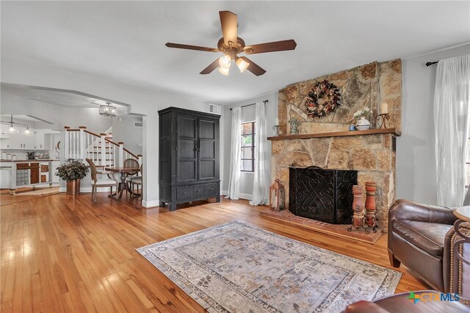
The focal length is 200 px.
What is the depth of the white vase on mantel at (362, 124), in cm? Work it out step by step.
Opposite edges: (355, 123), (370, 123)
Actual size ≈ 22.5 cm
Size in the image = 370 - 355 = 15 px
Depth = focal length · actual size / size in the image = 200 · 22.5 / 15 = 300.0 cm
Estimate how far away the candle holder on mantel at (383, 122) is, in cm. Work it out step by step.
Opposite edges: (383, 113), (383, 128)
Actual size ≈ 21.6 cm
Size in the image = 128 - 113 = 15 px
Depth = focal length · actual size / size in the image = 200 · 21.6 / 15 = 288.0 cm
